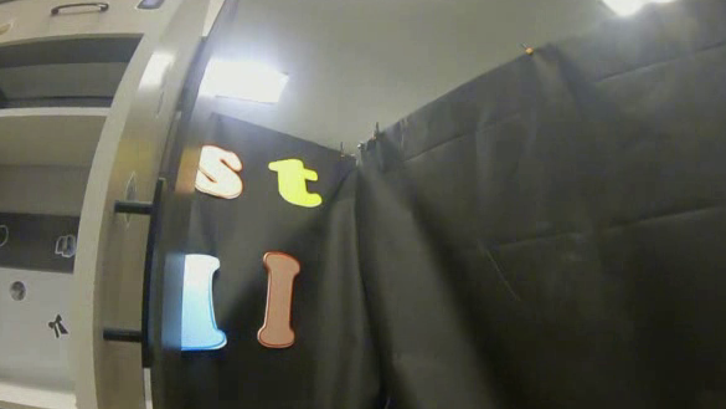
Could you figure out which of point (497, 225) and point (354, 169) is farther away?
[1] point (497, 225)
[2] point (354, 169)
2
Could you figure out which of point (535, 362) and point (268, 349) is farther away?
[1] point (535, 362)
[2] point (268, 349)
2
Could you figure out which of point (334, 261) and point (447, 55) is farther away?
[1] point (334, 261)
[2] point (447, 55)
2
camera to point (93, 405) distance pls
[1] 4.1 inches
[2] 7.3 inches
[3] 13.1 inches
2
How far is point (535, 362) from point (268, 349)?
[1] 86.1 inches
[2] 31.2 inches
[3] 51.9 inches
2
